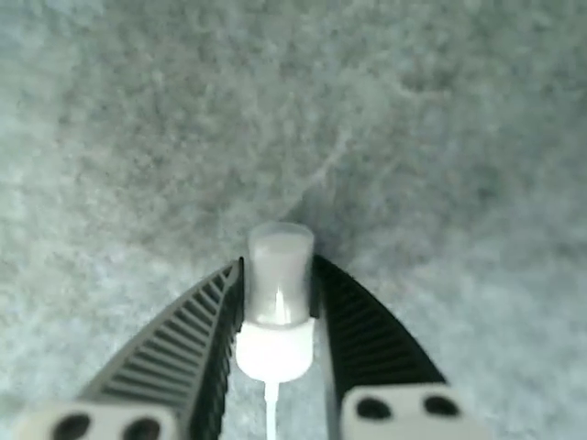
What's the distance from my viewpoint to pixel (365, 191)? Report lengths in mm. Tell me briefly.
Seen from the camera, pixel (365, 191) lies at a depth of 129 mm.
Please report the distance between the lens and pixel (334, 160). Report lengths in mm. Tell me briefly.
Pixel (334, 160) lies at roughly 127 mm from the camera.
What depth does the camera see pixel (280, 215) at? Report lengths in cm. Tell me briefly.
Pixel (280, 215) lies at roughly 13.5 cm from the camera.
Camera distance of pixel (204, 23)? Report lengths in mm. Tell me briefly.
The camera is separated from pixel (204, 23) by 116 mm.
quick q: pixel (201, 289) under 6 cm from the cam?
no
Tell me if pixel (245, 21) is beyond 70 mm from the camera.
yes
